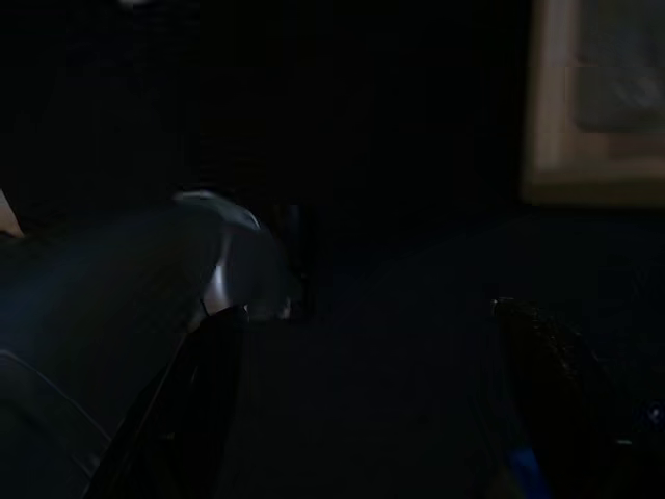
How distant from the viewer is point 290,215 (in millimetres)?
630

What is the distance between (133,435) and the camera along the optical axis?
0.067 m

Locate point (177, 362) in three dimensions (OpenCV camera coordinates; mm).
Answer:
(-30, 23, 80)

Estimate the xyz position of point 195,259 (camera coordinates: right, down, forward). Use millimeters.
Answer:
(-78, 8, 235)

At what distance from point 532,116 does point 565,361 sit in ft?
1.655

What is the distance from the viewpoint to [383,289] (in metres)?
0.651

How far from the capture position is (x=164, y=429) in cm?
6.9

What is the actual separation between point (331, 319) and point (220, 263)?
41.7 cm

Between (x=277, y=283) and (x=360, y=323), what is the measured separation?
1.040 feet

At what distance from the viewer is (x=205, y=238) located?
0.837 ft

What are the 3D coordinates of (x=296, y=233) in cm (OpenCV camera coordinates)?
(-5.5, -1.6, 62.9)

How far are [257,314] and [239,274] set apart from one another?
58 mm

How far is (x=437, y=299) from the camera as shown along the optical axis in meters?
0.647

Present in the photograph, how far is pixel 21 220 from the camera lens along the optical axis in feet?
2.271

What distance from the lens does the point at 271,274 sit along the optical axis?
0.348 meters

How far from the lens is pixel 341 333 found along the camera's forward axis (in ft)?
2.181

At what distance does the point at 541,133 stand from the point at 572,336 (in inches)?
19.02
